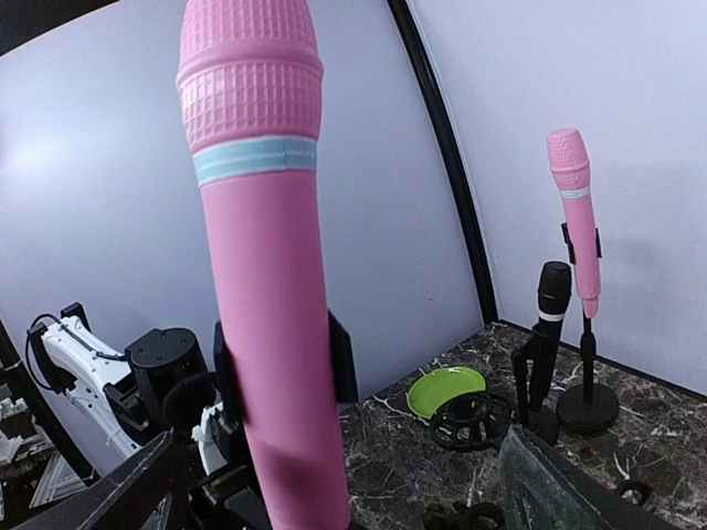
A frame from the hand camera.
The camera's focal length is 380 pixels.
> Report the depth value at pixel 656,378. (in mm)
486
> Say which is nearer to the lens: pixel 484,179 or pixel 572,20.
pixel 572,20
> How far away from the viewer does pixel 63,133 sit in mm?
519
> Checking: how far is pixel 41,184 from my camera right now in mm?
517
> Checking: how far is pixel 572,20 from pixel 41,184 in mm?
911
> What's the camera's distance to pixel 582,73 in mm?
439
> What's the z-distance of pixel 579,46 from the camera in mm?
420
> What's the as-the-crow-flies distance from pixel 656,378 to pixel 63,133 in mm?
1137
